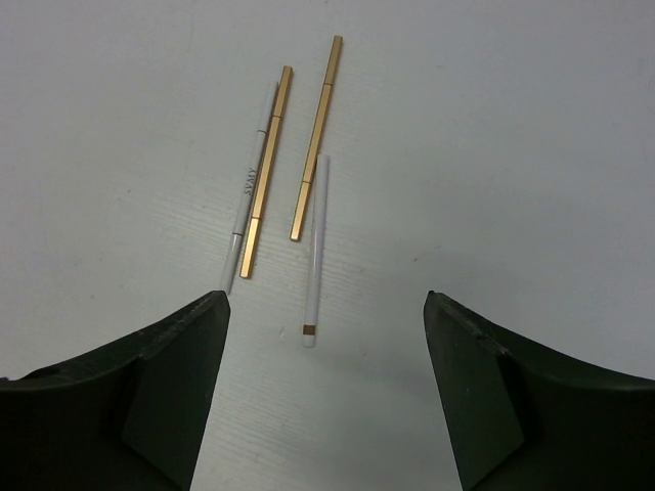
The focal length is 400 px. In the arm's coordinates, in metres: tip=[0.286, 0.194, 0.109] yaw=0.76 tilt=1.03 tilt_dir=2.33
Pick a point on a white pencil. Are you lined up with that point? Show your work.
White pencil: at (323, 161)
Going straight down, the gripper lands at: (328, 306)
Error right in the image ≈ -0.002 m
Error up in the image ≈ 0.096 m
Image right, in the arm's axes = (cos(yaw), sin(yaw)) = (cos(0.76), sin(0.76)) = (0.725, 0.689)
Image up, in the arm's axes = (-sin(yaw), cos(yaw)) = (-0.689, 0.725)
Move = error right × image right + error up × image up = -0.002 × (0.725, 0.689) + 0.096 × (-0.689, 0.725) = (-0.068, 0.068) m
Target = tip + move = (0.286, 0.194) + (-0.068, 0.068) = (0.218, 0.262) m
Distance to move = √((-0.068)² + 0.068²) = 0.096 m
Lined up (within 0.02 m)? 0.096 ≥ 0.02, so no
